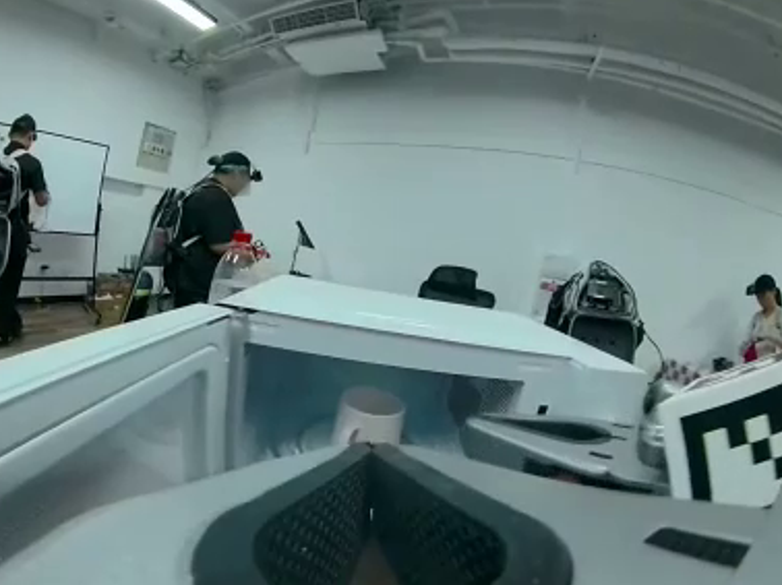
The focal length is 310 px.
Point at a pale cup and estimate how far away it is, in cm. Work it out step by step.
Pixel: (369, 420)
Endpoints: (339, 414), (405, 417)
Size in pixels = √((405 − 339)² + (417 − 414)²) = 66 px
True size ≈ 7.8 cm
Depth = focal length × true size ÷ size in pixels = 310 × 7.8 ÷ 66 = 36.6 cm
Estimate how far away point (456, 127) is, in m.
2.545
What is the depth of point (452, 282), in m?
1.870
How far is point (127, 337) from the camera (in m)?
0.154
